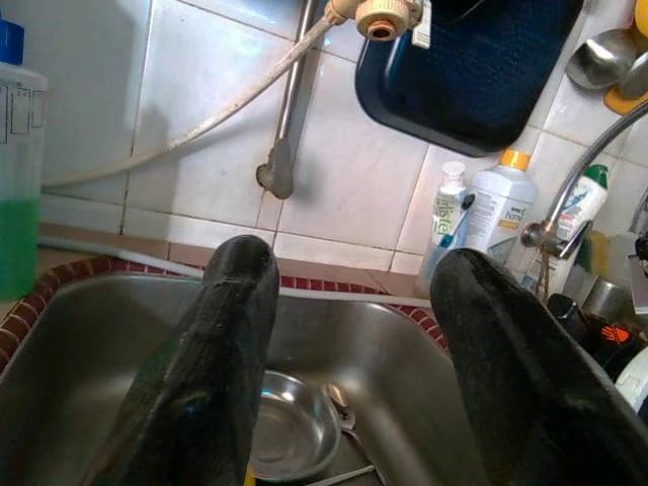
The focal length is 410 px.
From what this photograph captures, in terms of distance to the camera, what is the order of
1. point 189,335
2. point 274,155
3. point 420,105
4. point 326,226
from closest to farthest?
point 189,335 < point 274,155 < point 420,105 < point 326,226

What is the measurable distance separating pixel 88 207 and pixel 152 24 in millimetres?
215

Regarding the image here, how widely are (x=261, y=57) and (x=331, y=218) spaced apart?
227 mm

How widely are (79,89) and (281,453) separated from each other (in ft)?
1.458

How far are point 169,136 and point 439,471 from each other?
0.476 meters

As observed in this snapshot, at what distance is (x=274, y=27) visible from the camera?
47.3 centimetres

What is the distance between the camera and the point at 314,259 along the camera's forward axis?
1.944 feet

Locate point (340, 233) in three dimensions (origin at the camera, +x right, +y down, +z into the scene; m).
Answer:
(0.018, -0.014, 0.595)

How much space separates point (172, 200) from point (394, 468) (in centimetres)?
40.4

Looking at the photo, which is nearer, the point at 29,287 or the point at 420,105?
the point at 29,287

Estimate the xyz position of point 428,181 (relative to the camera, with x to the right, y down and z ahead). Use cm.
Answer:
(15.2, -9.3, 61.7)

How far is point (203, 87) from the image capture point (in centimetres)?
46.9

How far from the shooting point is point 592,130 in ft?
2.226

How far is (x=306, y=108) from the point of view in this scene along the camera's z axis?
0.518 meters

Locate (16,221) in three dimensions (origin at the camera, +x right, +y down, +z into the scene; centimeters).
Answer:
(-22.9, -1.6, 29.7)

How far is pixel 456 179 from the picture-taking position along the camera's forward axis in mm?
507

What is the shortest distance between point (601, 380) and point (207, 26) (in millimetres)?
502

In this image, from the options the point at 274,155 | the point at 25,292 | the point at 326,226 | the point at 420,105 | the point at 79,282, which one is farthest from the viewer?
the point at 326,226

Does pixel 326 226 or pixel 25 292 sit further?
pixel 326 226

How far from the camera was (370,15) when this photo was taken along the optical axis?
12.34 inches

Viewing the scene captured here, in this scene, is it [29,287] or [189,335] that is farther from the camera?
[29,287]

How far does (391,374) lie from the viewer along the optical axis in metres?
0.517

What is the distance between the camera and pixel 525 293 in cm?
7.7
